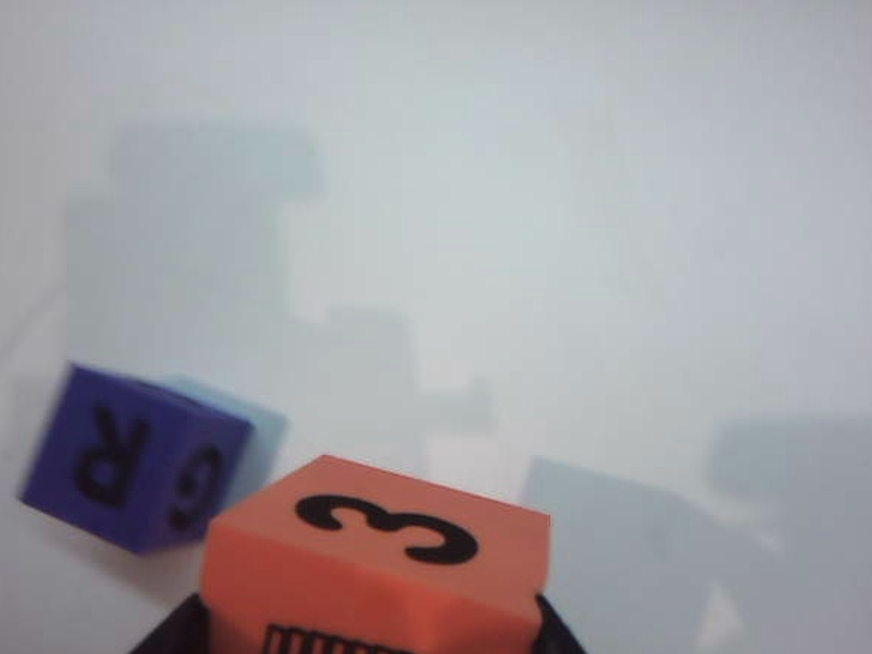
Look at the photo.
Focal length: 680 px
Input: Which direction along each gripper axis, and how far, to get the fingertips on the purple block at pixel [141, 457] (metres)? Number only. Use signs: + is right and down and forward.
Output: [-0.092, 0.067, 0.114]
